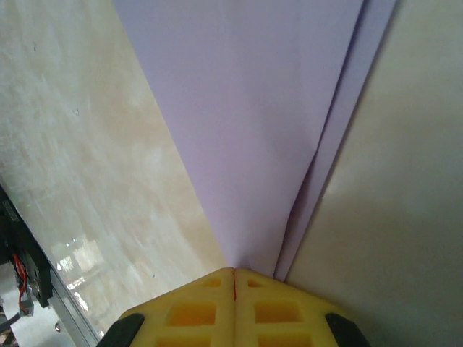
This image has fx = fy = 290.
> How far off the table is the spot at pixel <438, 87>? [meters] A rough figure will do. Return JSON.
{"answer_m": 0.00}
